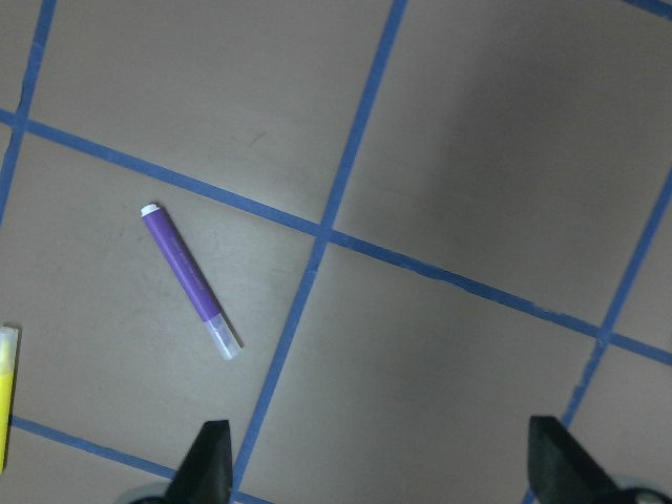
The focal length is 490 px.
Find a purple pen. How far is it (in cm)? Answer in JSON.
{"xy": [160, 225], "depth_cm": 36.9}
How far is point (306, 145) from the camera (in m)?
0.37
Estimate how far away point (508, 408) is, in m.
0.41
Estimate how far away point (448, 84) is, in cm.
36.1
